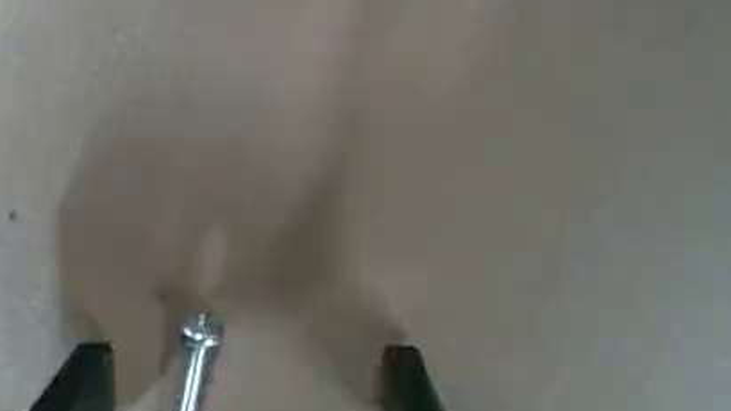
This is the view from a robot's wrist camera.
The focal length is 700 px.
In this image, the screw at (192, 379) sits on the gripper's left.
